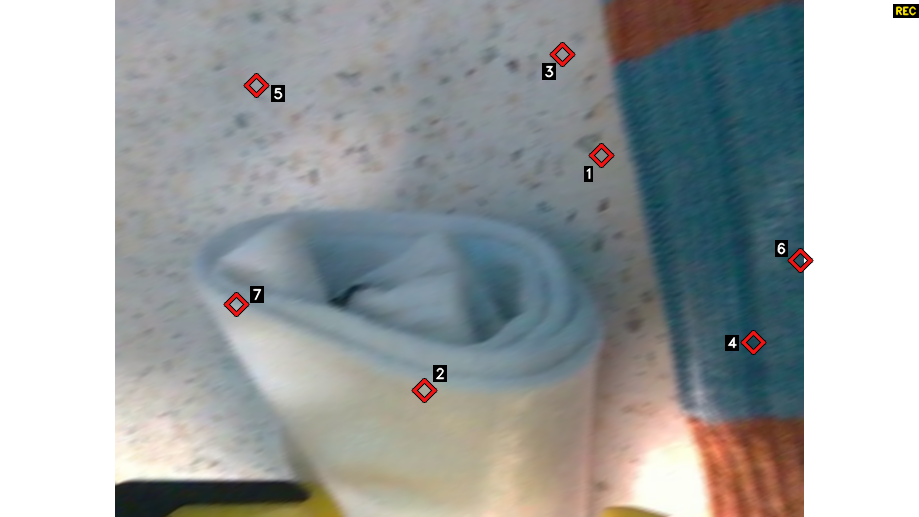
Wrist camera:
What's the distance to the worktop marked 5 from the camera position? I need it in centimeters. Looks like 16.0 cm.
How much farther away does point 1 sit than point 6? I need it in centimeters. That's about 2.6 cm.
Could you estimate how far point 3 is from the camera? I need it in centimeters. It's 11.5 cm away.
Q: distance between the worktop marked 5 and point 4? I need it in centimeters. Roughly 13.1 cm in a straight line.
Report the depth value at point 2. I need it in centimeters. 9.0 cm, roughly.
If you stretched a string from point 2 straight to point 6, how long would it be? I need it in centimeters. I get 5.7 cm.
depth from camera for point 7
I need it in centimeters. Roughly 9.5 cm from the viewpoint.
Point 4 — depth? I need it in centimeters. I'd say 9.3 cm.
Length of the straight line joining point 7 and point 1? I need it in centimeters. 6.8 cm
